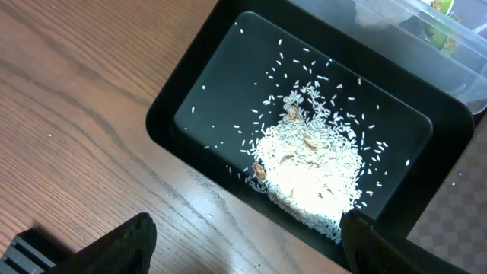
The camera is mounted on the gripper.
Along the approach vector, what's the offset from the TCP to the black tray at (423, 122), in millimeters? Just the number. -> 173
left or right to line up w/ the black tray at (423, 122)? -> right
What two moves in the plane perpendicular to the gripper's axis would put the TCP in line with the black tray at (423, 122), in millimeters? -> right: 192, then down: 30
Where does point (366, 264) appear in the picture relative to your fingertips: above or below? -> below
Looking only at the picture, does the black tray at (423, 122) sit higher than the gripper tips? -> yes
